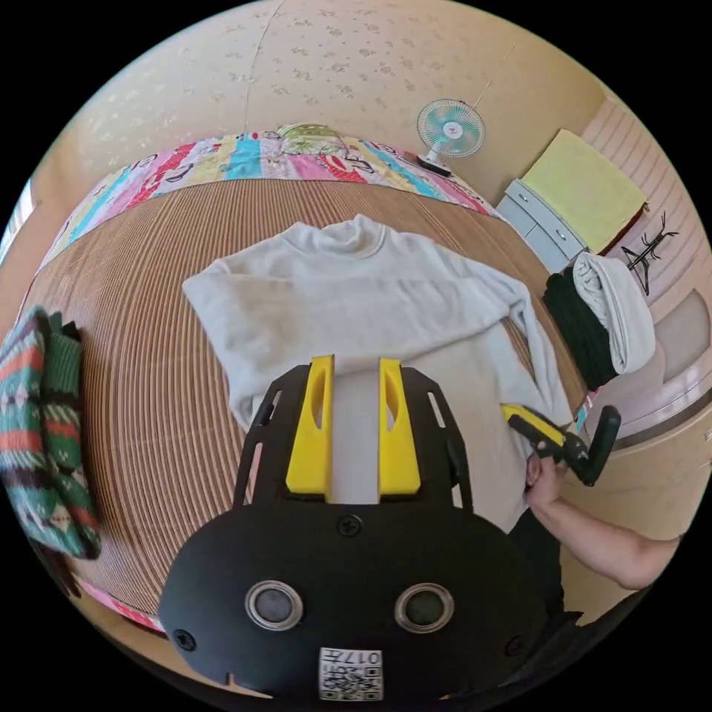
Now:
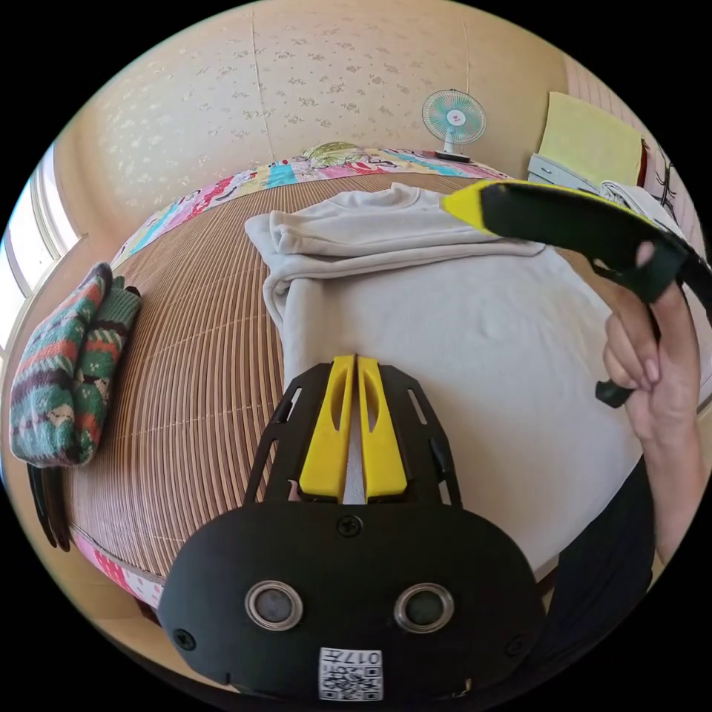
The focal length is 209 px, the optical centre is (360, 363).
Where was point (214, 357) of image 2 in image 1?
[191, 473]
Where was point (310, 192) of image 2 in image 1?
[272, 198]
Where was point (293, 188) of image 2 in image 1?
[255, 186]
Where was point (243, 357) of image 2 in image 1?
[221, 479]
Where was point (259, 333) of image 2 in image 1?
[229, 454]
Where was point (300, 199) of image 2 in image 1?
[260, 214]
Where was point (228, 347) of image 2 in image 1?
[202, 464]
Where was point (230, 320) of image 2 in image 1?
[194, 431]
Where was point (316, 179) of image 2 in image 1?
[283, 175]
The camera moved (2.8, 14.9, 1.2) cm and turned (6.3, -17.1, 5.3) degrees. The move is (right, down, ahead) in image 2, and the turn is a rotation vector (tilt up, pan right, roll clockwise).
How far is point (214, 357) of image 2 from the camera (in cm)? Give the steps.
Match in image 1: (191, 473)
Lens distortion: too large to triangulate
Depth ~ 16.9 cm
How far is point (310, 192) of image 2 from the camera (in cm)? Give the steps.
Match in image 1: (272, 198)
Lens distortion: too large to triangulate
Depth ~ 42.9 cm
